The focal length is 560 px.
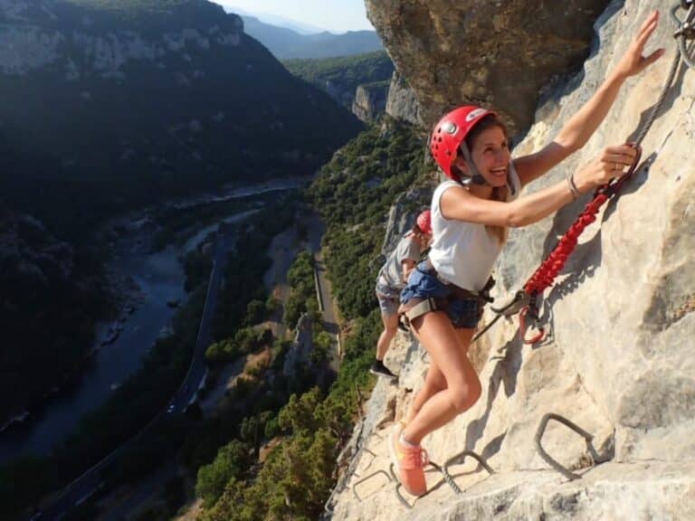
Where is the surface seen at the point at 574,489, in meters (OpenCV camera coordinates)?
(1.06, 1.07, 2.63)

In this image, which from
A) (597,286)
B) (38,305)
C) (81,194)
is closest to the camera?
(597,286)

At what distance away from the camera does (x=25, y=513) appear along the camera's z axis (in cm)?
2966

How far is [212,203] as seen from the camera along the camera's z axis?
7506cm

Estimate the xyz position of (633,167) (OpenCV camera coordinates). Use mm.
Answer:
(1518, -492, 2973)

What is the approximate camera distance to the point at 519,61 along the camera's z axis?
7.20 meters

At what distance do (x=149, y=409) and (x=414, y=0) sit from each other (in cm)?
3433

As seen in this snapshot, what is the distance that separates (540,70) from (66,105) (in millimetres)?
81771

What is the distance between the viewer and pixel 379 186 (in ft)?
154

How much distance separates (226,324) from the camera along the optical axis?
4150 cm

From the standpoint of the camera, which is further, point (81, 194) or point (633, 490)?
point (81, 194)

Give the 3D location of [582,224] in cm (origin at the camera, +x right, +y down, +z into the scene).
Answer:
(138, -21, 330)

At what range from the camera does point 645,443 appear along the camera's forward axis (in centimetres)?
269

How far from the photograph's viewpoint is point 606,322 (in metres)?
3.10

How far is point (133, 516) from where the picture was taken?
2628 cm

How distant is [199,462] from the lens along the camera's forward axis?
27.1m

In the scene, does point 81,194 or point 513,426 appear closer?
point 513,426

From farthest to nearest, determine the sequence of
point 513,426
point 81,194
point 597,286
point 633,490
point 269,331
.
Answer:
point 81,194 → point 269,331 → point 513,426 → point 597,286 → point 633,490

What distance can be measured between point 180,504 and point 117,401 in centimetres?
1463

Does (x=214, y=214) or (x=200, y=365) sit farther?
(x=214, y=214)

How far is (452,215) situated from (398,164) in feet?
150

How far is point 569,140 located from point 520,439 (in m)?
1.98

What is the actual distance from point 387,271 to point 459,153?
8.64 feet
